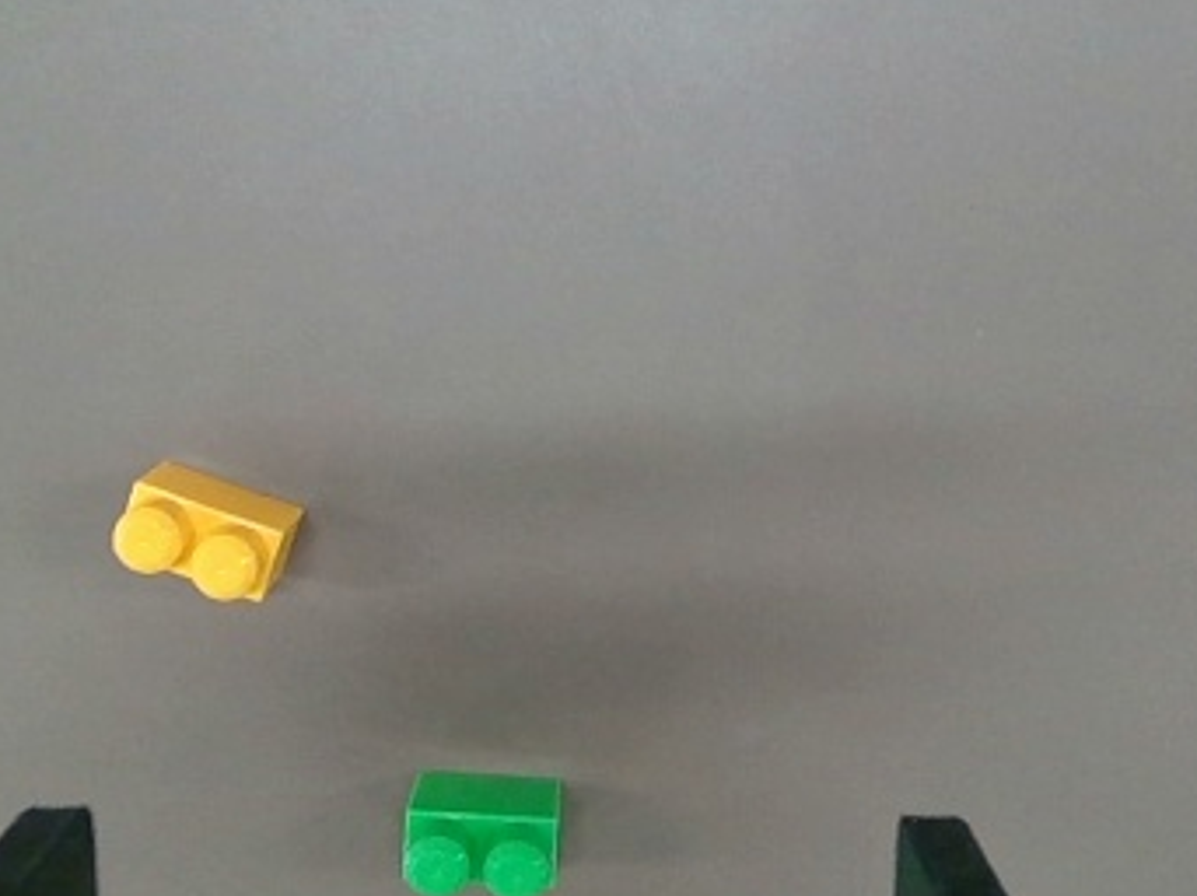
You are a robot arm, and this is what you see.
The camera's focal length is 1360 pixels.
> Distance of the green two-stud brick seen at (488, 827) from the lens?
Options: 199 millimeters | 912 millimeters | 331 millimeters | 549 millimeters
549 millimeters
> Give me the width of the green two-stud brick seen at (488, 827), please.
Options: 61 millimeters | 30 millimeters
61 millimeters
